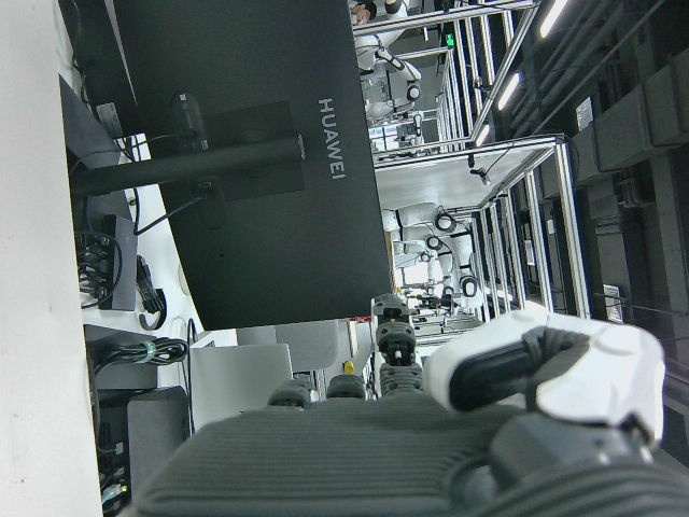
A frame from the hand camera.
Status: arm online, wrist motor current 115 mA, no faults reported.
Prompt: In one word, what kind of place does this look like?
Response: Lab

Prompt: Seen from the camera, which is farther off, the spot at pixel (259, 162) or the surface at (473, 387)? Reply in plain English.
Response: The spot at pixel (259, 162) is more distant.

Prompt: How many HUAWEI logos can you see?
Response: There is one HUAWEI logo in view.

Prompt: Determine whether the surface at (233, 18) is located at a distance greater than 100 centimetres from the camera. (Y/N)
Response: N.

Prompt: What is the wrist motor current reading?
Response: 115 mA

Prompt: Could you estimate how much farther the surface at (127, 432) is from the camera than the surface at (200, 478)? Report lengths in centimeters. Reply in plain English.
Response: by 64.1 centimetres

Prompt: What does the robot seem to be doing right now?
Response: No clear task is under way; the robot's hand is just held up near a desk with a screen and cables.

